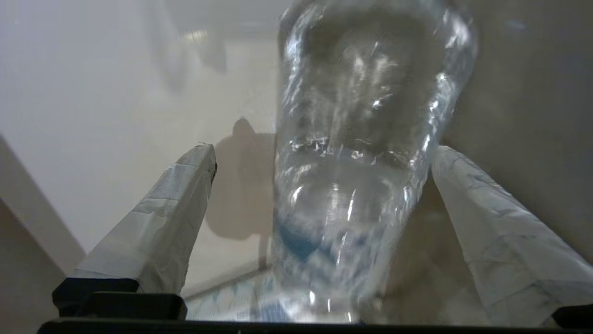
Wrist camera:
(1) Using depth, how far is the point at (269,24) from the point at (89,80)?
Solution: Around 10.2 centimetres
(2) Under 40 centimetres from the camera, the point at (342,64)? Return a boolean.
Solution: True
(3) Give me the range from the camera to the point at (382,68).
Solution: Around 15.9 centimetres
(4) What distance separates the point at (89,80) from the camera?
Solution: Around 16.2 centimetres
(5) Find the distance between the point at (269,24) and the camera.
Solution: Around 15.2 centimetres
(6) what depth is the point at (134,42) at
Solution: Around 15.4 centimetres
